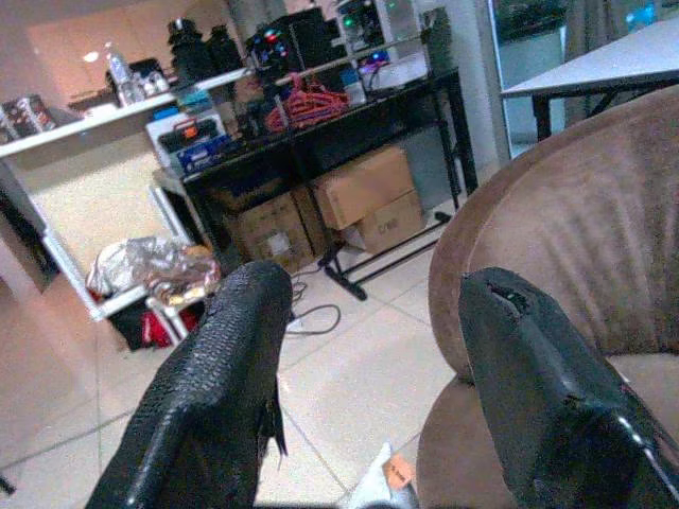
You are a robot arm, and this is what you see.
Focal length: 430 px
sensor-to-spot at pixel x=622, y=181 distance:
62.3 centimeters
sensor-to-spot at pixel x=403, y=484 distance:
63.5 centimeters
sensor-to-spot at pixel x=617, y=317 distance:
65.2 centimeters
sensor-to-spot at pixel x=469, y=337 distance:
9.9 centimeters
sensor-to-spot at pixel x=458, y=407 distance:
68.0 centimeters
